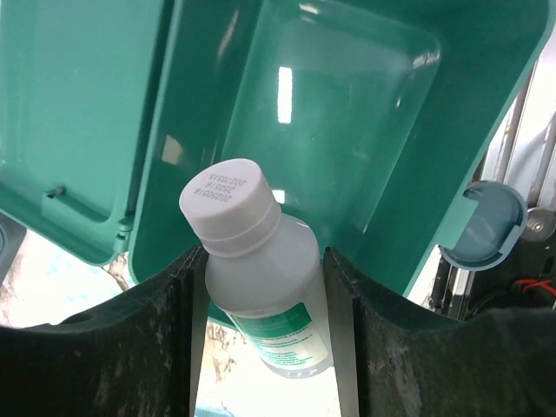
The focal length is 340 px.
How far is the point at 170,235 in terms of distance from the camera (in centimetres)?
24.0

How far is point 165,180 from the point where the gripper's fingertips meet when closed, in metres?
0.093

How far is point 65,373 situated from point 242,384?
367 mm

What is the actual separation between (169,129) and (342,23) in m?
0.160

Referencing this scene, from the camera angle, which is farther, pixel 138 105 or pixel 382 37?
pixel 382 37

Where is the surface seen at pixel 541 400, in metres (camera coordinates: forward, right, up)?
(0.030, 0.023, -0.017)

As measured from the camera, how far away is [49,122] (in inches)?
9.19

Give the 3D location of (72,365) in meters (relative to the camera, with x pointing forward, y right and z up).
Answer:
(0.052, -0.032, -0.024)

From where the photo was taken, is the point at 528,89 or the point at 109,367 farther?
the point at 528,89

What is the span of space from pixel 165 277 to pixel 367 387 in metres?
0.066

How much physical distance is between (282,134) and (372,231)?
0.112 m

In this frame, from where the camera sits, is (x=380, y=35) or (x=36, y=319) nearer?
(x=380, y=35)

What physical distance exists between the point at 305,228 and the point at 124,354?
0.085 metres

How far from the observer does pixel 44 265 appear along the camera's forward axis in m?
0.367

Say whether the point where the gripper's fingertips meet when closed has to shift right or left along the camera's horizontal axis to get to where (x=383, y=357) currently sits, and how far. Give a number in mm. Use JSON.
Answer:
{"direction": "right", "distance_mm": 25}

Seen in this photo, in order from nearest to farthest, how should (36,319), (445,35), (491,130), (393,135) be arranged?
(491,130) → (445,35) → (393,135) → (36,319)

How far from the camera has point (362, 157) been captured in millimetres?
283

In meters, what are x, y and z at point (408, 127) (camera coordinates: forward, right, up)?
(0.269, 0.101, 0.066)

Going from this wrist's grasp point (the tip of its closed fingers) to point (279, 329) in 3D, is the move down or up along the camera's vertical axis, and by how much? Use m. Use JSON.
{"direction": "down", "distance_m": 0.026}

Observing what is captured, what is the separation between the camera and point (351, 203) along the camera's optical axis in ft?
0.971

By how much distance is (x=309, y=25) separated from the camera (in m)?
0.258

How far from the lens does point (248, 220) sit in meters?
0.111

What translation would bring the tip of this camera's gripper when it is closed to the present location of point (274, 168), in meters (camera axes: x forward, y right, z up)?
(0.148, 0.001, 0.056)

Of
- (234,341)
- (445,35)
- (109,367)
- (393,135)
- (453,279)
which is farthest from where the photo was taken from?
(234,341)

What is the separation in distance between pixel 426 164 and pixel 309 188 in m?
0.107

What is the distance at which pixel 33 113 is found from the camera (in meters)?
0.236

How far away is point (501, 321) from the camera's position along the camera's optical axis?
0.035 meters
